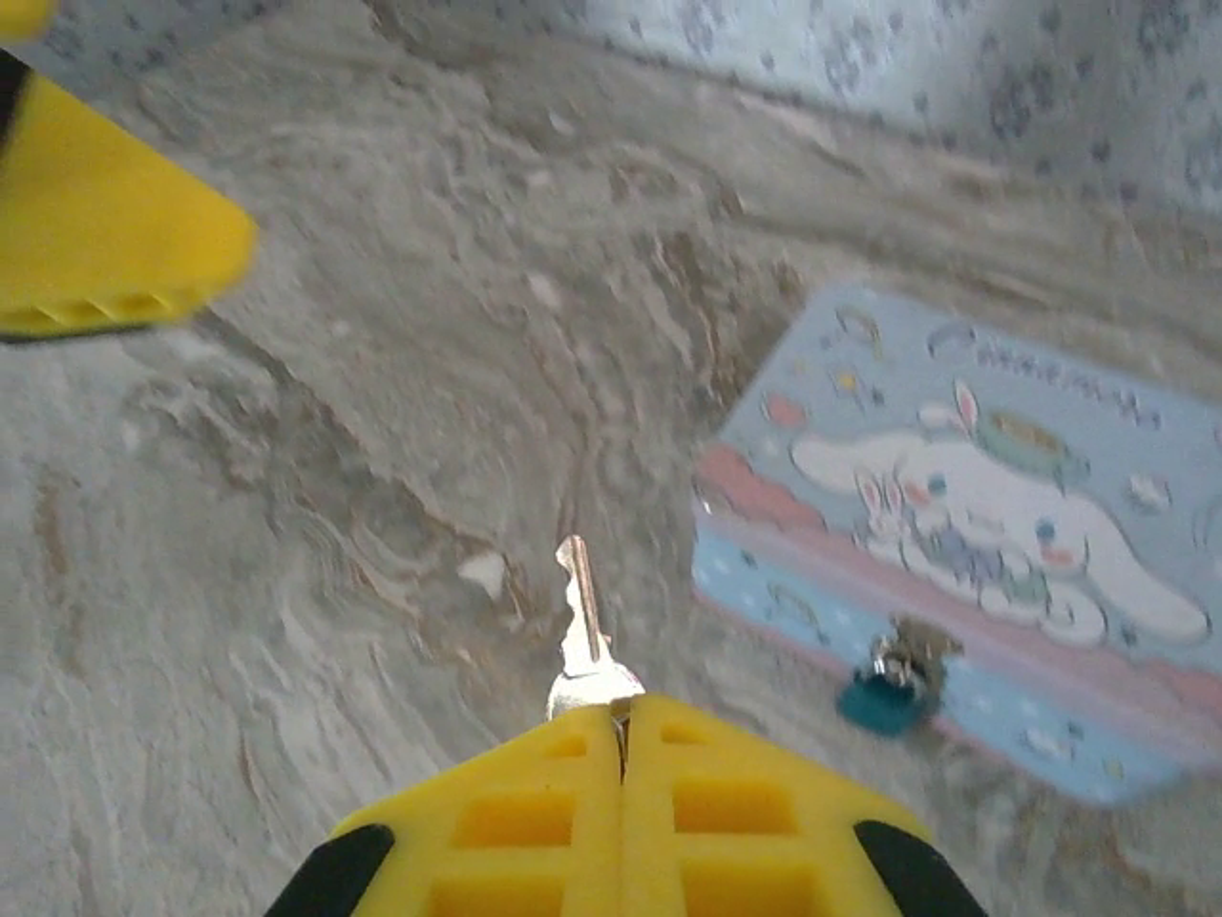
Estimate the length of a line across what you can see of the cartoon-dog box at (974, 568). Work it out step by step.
True span ~ 14.6 cm
Edges: (922, 723), (1050, 349)
Span in the image = sqrt((1050 - 922)**2 + (723 - 349)**2) = 395 px
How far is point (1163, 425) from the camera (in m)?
0.255
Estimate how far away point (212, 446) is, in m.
0.363
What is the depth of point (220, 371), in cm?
39.2
